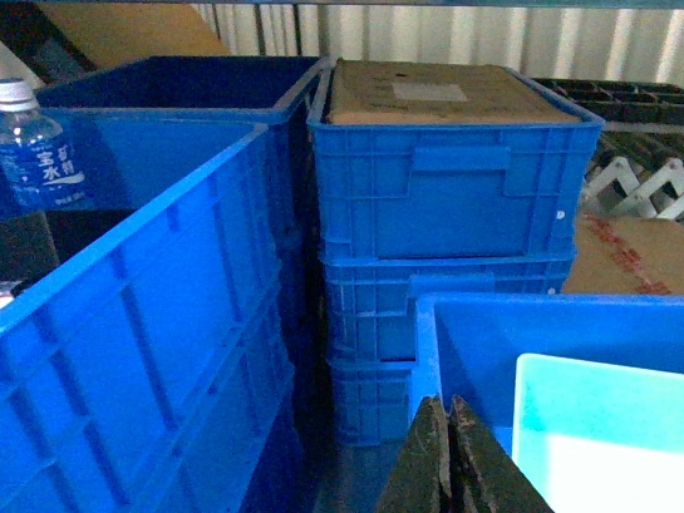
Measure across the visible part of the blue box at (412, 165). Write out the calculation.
True size: about 30.3 cm
Edge pixels: (316, 165), (586, 165)
Apparent size = 586 - 316 = 270 px
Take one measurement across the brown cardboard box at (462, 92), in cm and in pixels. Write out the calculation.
True size: about 28.3 cm
Edge pixels: (333, 92), (535, 92)
Apparent size = 535 - 333 = 202 px
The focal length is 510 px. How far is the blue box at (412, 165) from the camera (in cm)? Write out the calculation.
Distance = focal length * true size / apparent size = 510 * 30.3 / 270 = 57.2 cm
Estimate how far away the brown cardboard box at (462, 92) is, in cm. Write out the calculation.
Distance = focal length * true size / apparent size = 510 * 28.3 / 202 = 71.5 cm
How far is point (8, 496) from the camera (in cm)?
22.4
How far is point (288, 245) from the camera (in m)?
0.61
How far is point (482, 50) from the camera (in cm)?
151.0
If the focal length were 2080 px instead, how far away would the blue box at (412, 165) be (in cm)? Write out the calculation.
Distance = focal length * true size / apparent size = 2080 * 30.3 / 270 = 233.4 cm
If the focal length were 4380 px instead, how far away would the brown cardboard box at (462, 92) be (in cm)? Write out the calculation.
Distance = focal length * true size / apparent size = 4380 * 28.3 / 202 = 613.6 cm
